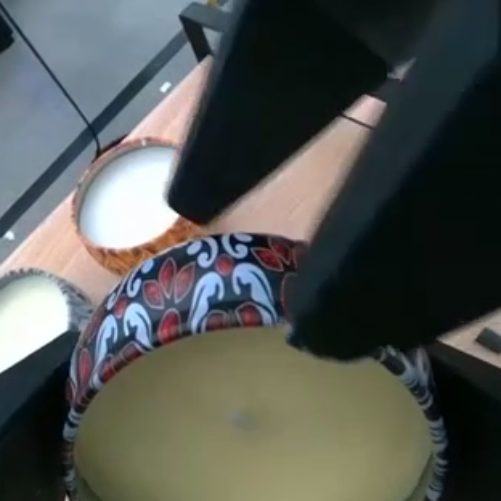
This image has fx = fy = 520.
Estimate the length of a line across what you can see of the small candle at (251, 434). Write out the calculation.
True span ~ 5.7 cm
Edges: (77, 434), (429, 434)
Span in the image = 429 - 77 = 352 px
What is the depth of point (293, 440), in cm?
9.4
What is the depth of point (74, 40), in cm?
206.7
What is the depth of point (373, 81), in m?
0.114
